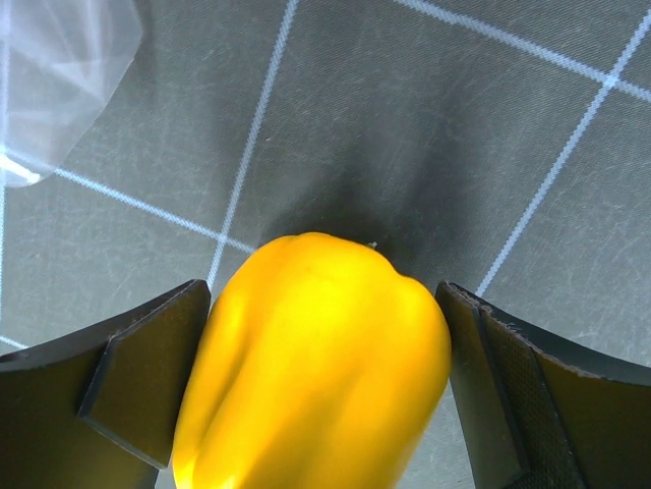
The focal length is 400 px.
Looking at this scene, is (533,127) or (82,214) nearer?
(533,127)

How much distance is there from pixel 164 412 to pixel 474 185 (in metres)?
0.13

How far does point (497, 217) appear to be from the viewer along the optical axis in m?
0.15

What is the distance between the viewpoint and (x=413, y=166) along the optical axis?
150 mm

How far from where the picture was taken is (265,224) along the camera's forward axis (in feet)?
0.55

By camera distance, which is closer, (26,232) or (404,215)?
(404,215)

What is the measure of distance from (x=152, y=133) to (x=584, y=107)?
16.0 cm

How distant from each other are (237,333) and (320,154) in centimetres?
7.7

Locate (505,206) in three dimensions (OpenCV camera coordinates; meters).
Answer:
(0.067, -0.014, 0.150)

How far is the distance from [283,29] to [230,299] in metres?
0.10

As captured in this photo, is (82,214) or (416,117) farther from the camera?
(82,214)

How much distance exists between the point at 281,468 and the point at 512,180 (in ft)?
0.40

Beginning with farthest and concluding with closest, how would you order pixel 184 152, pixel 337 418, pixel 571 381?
pixel 184 152 → pixel 337 418 → pixel 571 381

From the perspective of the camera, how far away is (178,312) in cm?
11.6

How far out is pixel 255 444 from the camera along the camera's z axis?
0.09 meters

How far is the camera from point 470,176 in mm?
148

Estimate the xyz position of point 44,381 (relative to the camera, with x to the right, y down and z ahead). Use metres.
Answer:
(-0.047, 0.023, 0.065)

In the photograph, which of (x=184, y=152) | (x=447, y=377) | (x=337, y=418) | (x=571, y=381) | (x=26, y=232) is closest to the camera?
(x=571, y=381)

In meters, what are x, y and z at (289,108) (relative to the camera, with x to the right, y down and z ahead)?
(-0.014, -0.051, 0.148)

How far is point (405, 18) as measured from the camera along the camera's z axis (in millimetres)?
132

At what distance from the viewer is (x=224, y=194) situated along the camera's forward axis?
16.5 centimetres

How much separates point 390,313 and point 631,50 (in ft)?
0.38

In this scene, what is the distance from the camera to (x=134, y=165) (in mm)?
166
